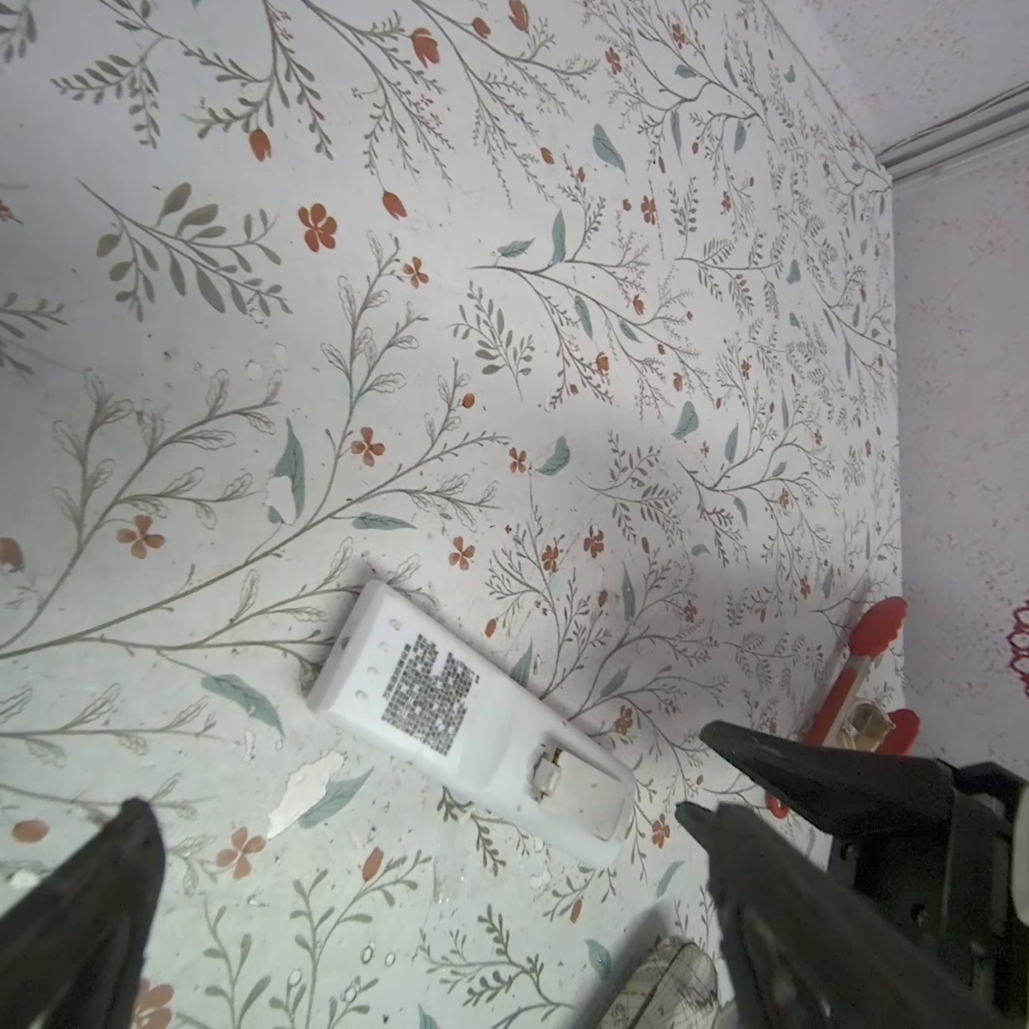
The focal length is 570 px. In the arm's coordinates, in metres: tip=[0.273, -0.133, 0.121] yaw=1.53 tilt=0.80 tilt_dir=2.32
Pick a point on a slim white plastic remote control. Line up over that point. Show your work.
Slim white plastic remote control: at (402, 683)
Going straight down, the gripper lands at: (218, 696)
Error right in the image ≈ 0.060 m
Error up in the image ≈ -0.001 m
Image right, in the arm's axes = (cos(yaw), sin(yaw)) = (cos(1.53), sin(1.53)) = (0.041, 0.999)
Image up, in the arm's axes = (-sin(yaw), cos(yaw)) = (-0.999, 0.041)
Move = error right × image right + error up × image up = 0.060 × (0.041, 0.999) + (-0.001) × (-0.999, 0.041) = (0.003, 0.060) m
New position = tip + move = (0.273, -0.133) + (0.003, 0.060) = (0.276, -0.073) m
Distance to move = √(0.003² + 0.060²) = 0.060 m
Lined up to begin with (within 0.02 m)? 0.060 ≥ 0.02, so no
